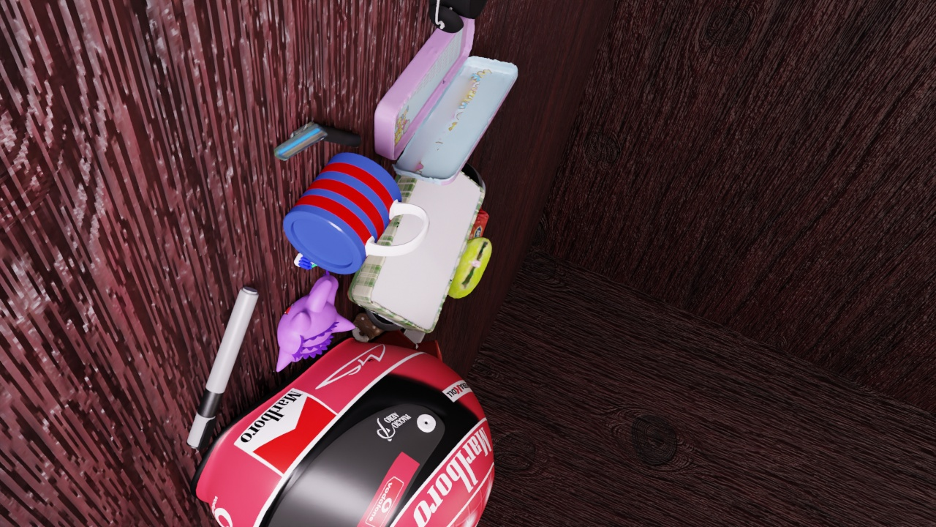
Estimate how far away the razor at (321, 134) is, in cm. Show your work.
Edges: (273, 153), (360, 136)
Real size across the line of sight ≈ 7.3 cm
Size in the image = √((360 - 273)² + (153 - 136)²) = 89 px
Focal length ≈ 670 px
Distance from the camera = focal length · real size / size in the image = 670 · 7.3 / 89 = 55.0 cm
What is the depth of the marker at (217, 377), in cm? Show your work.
Edges: (250, 288), (194, 448)
Real size across the line of sight ≈ 13.9 cm
Size in the image = √((250 - 194)² + (448 - 288)²) = 170 px
Distance from the camera = focal length · real size / size in the image = 670 · 13.9 / 170 = 54.8 cm
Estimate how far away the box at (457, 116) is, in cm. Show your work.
Edges: (473, 22), (375, 150)
Real size across the line of sight ≈ 17.7 cm
Size in the image = √((473 - 375)² + (150 - 22)²) = 161 px
Distance from the camera = focal length · real size / size in the image = 670 · 17.7 / 161 = 73.7 cm
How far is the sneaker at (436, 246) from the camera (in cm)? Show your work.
Edges: (469, 165), (415, 329)
Real size across the line of sight ≈ 24.3 cm
Size in the image = √((469 - 415)² + (329 - 165)²) = 173 px
Distance from the camera = focal length · real size / size in the image = 670 · 24.3 / 173 = 94.1 cm
